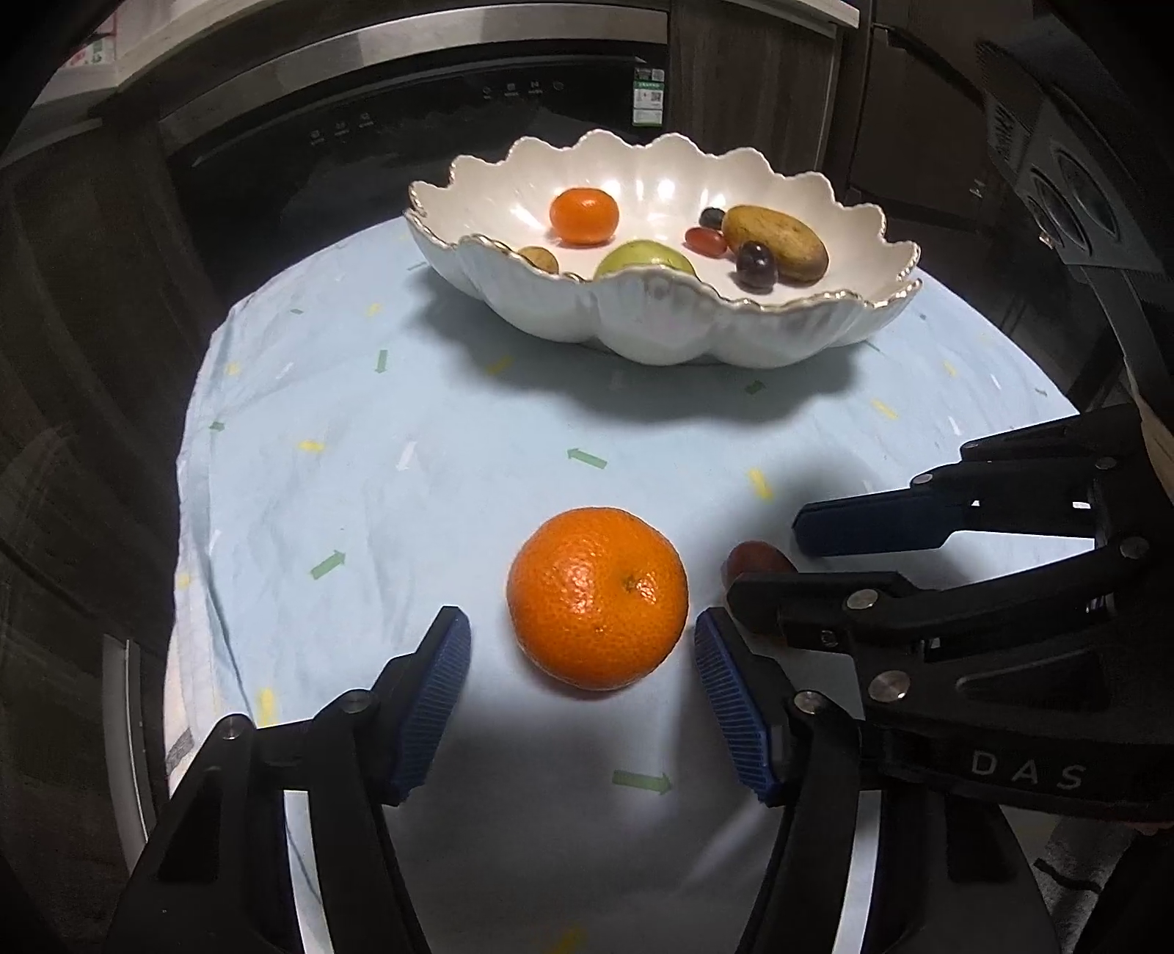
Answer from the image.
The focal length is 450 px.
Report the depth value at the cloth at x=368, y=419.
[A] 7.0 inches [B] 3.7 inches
[A]

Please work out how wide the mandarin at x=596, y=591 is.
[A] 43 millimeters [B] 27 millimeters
[A]

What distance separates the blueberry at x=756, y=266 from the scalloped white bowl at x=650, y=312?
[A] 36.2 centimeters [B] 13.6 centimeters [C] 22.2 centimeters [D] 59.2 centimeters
[B]

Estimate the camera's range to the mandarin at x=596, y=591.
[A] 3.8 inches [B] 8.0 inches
[A]

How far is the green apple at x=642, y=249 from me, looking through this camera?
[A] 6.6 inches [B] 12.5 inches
[A]

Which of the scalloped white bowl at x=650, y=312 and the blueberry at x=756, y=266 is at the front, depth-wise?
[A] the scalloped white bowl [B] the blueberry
[A]

